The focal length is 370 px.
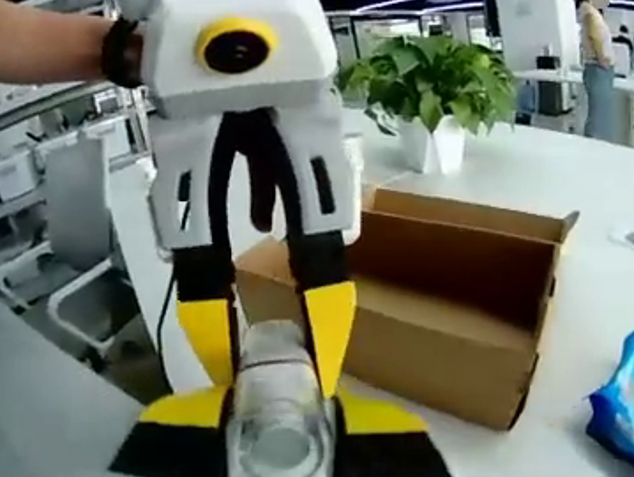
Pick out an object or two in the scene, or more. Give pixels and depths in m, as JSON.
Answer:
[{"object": "potted plant", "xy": [442, 90], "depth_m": 0.646}, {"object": "shoe box", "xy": [415, 295], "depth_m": 0.412}, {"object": "bottle", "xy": [283, 421], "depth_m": 0.093}]

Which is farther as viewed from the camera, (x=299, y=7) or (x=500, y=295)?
(x=500, y=295)

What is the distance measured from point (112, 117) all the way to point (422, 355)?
226.7 centimetres

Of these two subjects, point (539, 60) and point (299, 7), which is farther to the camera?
point (539, 60)

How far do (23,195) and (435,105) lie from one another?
84.20 inches

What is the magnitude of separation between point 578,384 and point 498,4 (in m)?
5.956

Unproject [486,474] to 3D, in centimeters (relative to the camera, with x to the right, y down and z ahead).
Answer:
(12.7, 17.2, 21.2)

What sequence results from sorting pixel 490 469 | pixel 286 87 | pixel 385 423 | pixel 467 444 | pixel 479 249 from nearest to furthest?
pixel 385 423 < pixel 286 87 < pixel 490 469 < pixel 467 444 < pixel 479 249

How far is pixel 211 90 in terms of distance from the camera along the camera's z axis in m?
0.129

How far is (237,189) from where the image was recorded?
34.18 inches

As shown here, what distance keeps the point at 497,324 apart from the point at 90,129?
2.260 m

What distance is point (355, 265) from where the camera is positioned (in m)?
0.473

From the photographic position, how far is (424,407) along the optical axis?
28.2cm

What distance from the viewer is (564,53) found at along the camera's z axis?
3.929 meters

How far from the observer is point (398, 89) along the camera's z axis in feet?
2.222

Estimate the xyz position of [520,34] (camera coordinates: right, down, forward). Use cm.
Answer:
(306.3, -289.8, 427.0)

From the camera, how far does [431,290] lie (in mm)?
414

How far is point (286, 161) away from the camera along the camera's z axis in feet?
0.508
